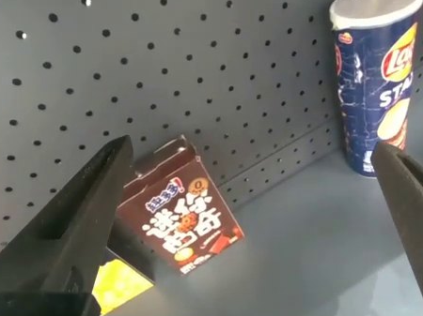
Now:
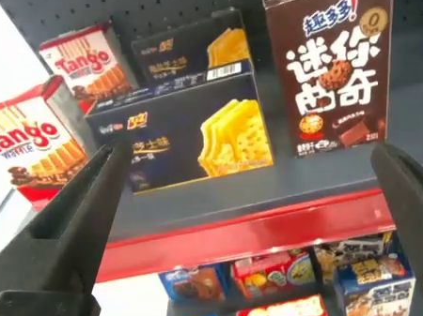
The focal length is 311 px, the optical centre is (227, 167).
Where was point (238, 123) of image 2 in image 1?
out of view
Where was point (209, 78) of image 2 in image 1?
out of view
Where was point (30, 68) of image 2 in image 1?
out of view
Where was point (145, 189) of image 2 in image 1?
out of view
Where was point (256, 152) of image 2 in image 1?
out of view
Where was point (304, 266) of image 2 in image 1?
out of view
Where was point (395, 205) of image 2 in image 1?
on the gripper
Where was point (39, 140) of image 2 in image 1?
out of view
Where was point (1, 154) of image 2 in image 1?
out of view
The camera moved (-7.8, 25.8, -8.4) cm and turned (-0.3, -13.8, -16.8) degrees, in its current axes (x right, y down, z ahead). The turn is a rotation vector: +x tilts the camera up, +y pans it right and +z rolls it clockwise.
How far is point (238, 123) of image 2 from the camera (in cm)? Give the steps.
Match in image 1: out of view, so can't triangulate
Depth by eye: about 28.5 cm
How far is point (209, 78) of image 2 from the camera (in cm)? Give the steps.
Match in image 1: out of view, so can't triangulate
Depth by eye: about 26.9 cm
